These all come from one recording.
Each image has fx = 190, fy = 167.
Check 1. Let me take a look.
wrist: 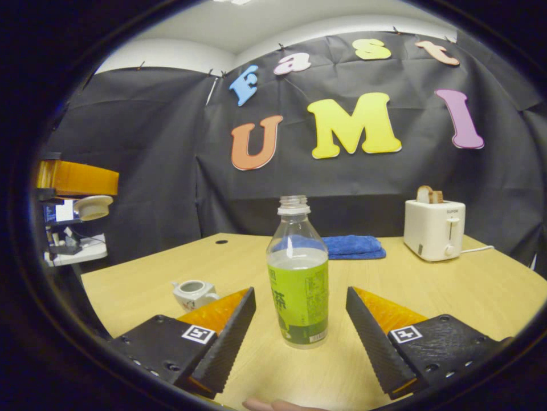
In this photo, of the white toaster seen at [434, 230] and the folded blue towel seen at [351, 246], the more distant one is the folded blue towel.
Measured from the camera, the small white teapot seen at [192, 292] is 0.227 m away.
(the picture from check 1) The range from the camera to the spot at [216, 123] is 1.114 m.
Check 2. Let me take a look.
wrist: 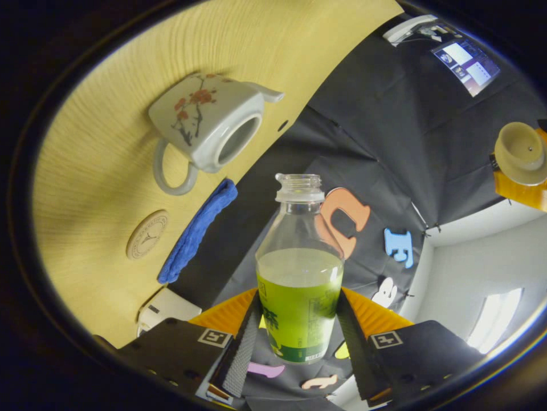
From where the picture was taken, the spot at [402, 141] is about 0.779 m away.
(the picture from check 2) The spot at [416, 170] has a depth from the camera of 0.881 m.
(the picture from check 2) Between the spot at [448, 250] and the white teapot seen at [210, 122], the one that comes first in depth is the white teapot seen at [210, 122].
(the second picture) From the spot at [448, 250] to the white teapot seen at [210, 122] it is 2.985 m.
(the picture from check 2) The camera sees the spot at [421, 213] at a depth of 1.129 m.
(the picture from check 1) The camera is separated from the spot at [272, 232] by 0.859 m.
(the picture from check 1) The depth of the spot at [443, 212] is 0.275 m.
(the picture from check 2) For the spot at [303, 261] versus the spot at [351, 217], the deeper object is the spot at [351, 217].
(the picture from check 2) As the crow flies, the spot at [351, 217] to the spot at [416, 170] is 0.603 m.
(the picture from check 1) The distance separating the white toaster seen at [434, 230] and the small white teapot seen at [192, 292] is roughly 0.506 m.
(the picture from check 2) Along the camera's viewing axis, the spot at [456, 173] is 0.717 m out.
